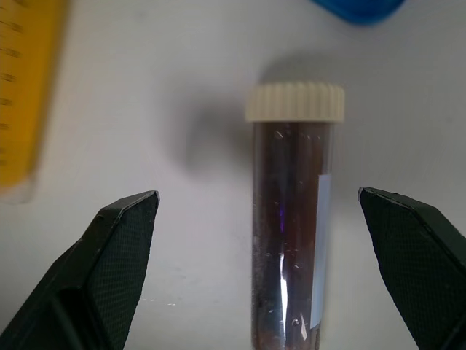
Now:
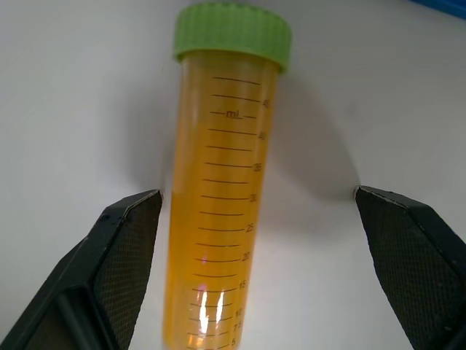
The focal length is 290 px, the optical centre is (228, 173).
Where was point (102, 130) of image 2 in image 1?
out of view
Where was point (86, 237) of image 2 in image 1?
on the gripper
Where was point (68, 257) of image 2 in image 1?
on the gripper
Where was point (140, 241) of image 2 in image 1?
on the gripper
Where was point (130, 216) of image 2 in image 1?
on the gripper
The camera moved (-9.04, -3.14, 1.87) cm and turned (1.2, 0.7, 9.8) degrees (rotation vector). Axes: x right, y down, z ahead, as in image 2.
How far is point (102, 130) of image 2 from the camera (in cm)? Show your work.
Same point in image 1: out of view, so can't triangulate
Depth by eye ≈ 10.3 cm
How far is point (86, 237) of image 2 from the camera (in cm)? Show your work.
Same point in image 1: it moves with the camera, so can't triangulate
Depth by eye ≈ 6.6 cm
